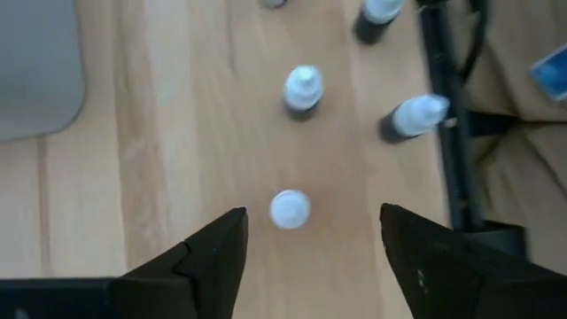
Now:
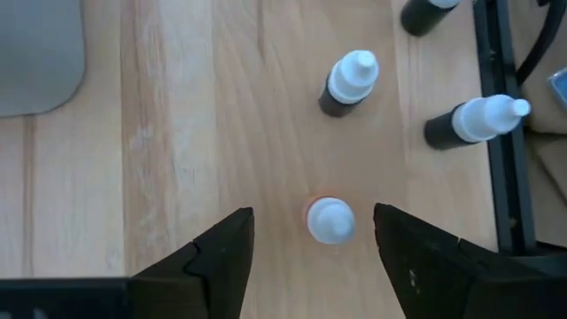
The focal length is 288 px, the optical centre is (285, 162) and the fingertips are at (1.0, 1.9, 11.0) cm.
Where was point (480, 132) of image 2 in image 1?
[413, 128]
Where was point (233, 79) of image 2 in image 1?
[210, 94]
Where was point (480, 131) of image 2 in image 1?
[412, 127]
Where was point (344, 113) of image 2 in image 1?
[307, 117]
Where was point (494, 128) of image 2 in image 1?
[422, 124]
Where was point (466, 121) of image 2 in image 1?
[402, 119]
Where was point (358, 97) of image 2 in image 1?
[308, 104]
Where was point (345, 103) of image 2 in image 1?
[299, 110]
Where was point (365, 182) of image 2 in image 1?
[329, 175]
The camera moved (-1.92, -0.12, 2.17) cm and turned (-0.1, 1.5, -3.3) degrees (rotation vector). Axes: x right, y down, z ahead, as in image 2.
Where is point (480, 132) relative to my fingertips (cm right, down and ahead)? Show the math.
Match in image 1: (413, 128)
Lens distortion: small
With the camera's turn undone = (413, 128) rotated by (0.1, -1.5, 3.3) degrees = (406, 135)
Shift in x = 406 - 480 = -74 px
Pixels from centre = 406 - 285 = 121 px
Depth = (focal length × move right - pixels from centre × move ahead) / shift = (288 × (-1.92) - 121 × 2.17) / (-74) = (-552.96 - 262.57) / (-74) = -815.53 / (-74) = 11.0 cm
Right of the camera = (x - centre x) × depth / focal length = (480 - 285) × 11.0 / 288 = 7.4 cm
Down from the camera = (y - centre y) × depth / focal length = (132 - 162) × 11.0 / 288 = -1.1 cm
Offset = (right, down, depth) - fingertips = (7.4, -1.1, 11.0) - (1.0, 1.9, 11.0) = (6.4, -3.0, 0.0) cm
Between the fingers? no
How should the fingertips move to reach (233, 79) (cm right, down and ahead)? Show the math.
Match in image 1: (210, 94)
Lens distortion: small
With the camera's turn undone = (210, 94) rotated by (0.1, -1.5, 3.3) degrees = (206, 89)
Shift in x = 206 - 233 = -27 px
Pixels from centre = 206 - 285 = -79 px
Depth = (focal length × move right - pixels from centre × move ahead) / shift = (288 × (-1.92) - (-79) × 2.17) / (-27) = (-552.96 - (-171.43)) / (-27) = -381.53 / (-27) = 14.1 cm
Right of the camera = (x - centre x) × depth / focal length = (233 - 285) × 14.1 / 288 = -2.5 cm
Down from the camera = (y - centre y) × depth / focal length = (79 - 162) × 14.1 / 288 = -4.1 cm
Offset = (right, down, depth) - fingertips = (-2.5, -4.1, 14.1) - (1.0, 1.9, 11.0) = (-3.5, -6.0, 3.1) cm
Between the fingers? no
